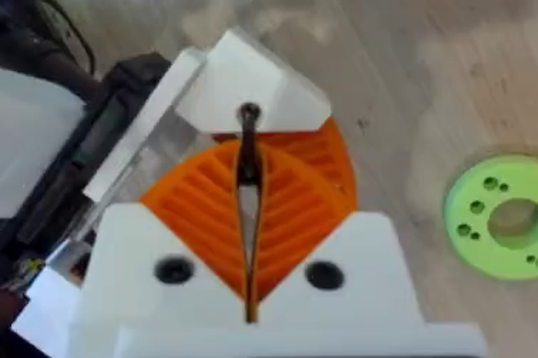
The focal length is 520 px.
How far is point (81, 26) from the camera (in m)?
0.404
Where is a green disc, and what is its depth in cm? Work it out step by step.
Pixel: (523, 249)
Edges: (516, 155), (516, 279)
Span in the image = 279 - 155 = 124 px
True span ≈ 9.0 cm
Depth = focal length · true span / span in the image = 520 · 9.0 / 124 = 37.7 cm
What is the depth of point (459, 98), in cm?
36.1
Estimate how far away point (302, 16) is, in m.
0.368
